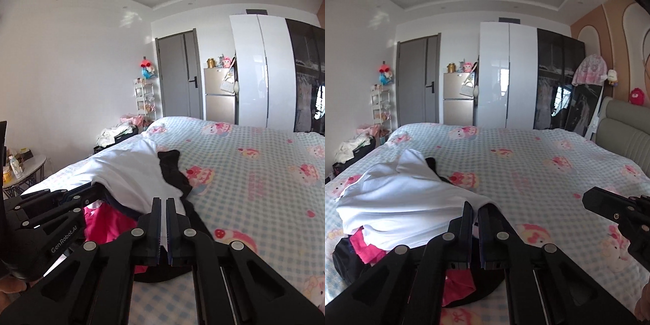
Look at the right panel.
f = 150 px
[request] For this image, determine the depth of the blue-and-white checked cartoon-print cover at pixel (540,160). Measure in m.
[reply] Approximately 0.85 meters.
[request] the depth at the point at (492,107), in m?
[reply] I'd estimate 1.98 meters.
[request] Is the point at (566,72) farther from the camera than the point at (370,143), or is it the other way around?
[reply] That's the point at (566,72).
